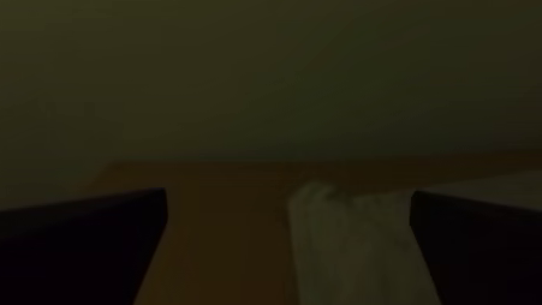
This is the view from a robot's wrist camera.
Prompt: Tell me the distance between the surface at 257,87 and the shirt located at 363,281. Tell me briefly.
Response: Close to 13.1 inches.

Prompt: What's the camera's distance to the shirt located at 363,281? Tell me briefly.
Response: Its depth is about 12.3 inches.

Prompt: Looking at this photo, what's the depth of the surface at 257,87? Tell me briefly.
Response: The surface at 257,87 sits about 22.3 inches away.

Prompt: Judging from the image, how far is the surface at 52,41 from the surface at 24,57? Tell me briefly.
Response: Straight line: 2.4 inches.

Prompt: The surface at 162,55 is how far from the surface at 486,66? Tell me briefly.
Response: Roughly 18.6 inches in a straight line.

